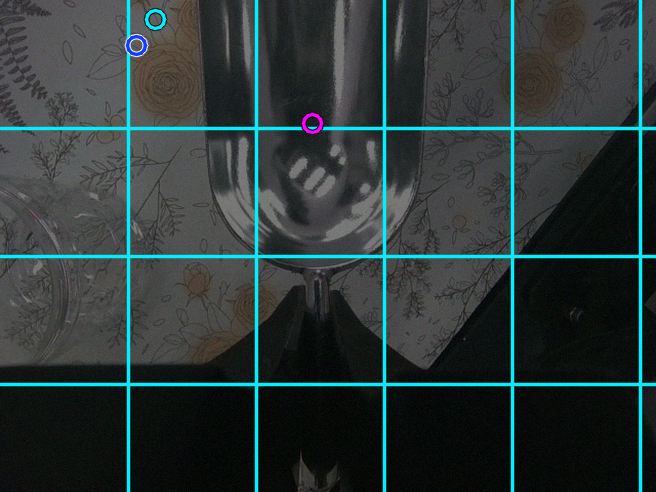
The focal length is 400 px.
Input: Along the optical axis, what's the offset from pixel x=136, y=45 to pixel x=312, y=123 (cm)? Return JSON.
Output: {"estimate_cm": -10.8}
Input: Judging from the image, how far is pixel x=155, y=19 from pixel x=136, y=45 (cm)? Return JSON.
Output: {"estimate_cm": 1.8}
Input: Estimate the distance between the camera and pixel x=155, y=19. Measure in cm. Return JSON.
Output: {"estimate_cm": 22.7}
